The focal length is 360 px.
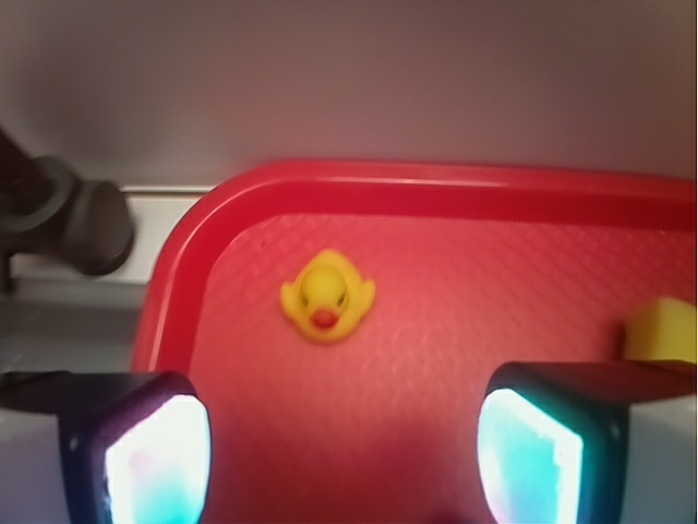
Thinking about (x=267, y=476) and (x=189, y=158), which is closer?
(x=267, y=476)

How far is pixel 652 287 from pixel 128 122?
0.24 meters

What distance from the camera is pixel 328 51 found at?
12.4cm

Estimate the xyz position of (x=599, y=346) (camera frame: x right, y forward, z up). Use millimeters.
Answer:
(109, 140, -32)

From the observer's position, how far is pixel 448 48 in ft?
0.39

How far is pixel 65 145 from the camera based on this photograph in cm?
16.8

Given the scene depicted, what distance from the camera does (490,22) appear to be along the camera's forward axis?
0.11 metres

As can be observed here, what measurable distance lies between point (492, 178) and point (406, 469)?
0.403ft

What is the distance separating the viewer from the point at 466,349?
0.467 ft

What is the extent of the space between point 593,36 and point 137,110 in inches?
6.90

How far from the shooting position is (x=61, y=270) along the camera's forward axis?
16.9 cm

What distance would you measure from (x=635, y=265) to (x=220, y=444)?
0.19 m

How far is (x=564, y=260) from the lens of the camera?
154 millimetres

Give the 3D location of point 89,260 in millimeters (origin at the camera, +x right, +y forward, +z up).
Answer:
(-107, 155, 3)

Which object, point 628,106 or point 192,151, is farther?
point 192,151

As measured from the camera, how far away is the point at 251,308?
0.15 metres

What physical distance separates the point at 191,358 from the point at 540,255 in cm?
15.6

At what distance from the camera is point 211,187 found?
18.1 centimetres

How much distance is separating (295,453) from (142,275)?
10.6cm

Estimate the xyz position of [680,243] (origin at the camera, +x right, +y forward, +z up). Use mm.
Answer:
(164, 153, 11)
